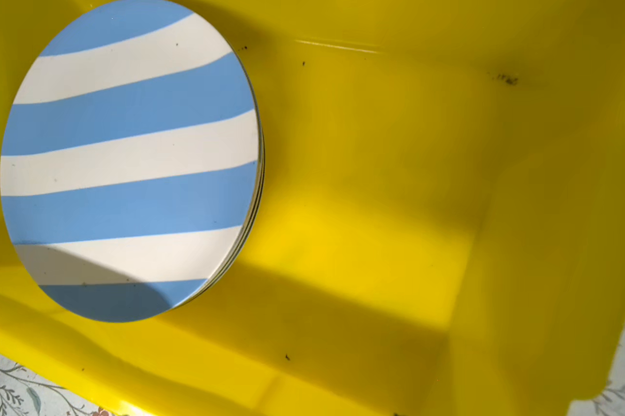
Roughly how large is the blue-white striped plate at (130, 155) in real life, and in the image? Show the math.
Real size ≈ 20.2 cm
Edges: (100, 7), (159, 313)
Size in the image = √((159 − 100)² + (313 − 7)²) = 312 px
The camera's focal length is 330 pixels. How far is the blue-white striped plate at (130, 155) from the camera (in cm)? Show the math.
Depth = focal length × real size ÷ size in the image = 330 × 20.2 ÷ 312 = 21.4 cm
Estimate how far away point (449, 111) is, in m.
0.21
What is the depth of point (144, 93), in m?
0.22
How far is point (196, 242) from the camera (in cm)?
20.5
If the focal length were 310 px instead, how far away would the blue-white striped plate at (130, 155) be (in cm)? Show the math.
Depth = focal length × real size ÷ size in the image = 310 × 20.2 ÷ 312 = 20.1 cm
